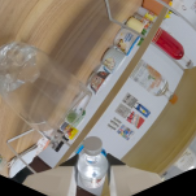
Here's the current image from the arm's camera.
* **the surface at (86, 21) depth value:** 9.3 inches
* **farthest of the surface at (58, 55) and the surface at (131, 137):** the surface at (131, 137)
* **farther-by the surface at (127, 147) vs the surface at (129, 69):** 73.7 inches
* **distance the surface at (127, 147) to the surface at (131, 137):** 9.3 inches
* **the surface at (91, 11) camera distance:** 8.6 inches
* **range to the surface at (129, 165):** 11.0 inches
